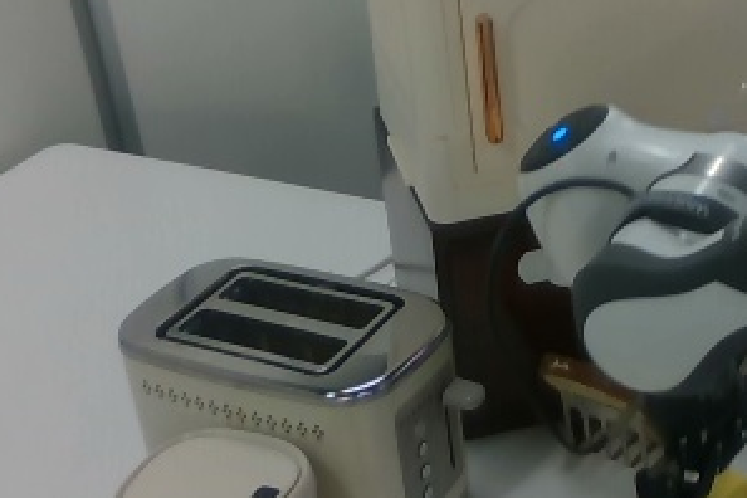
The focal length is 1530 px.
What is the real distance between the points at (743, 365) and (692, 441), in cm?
8.1
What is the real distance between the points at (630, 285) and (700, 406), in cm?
20.8
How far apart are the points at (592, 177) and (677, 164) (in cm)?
5.5
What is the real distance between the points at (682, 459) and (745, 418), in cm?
5.9
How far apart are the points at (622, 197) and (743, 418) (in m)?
0.22
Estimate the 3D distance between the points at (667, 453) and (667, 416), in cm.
4.2
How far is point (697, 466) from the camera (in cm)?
107.1
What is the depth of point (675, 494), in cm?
105.7
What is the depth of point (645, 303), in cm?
84.7
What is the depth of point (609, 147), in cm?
93.5
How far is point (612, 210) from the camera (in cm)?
95.1
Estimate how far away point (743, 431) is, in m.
1.09
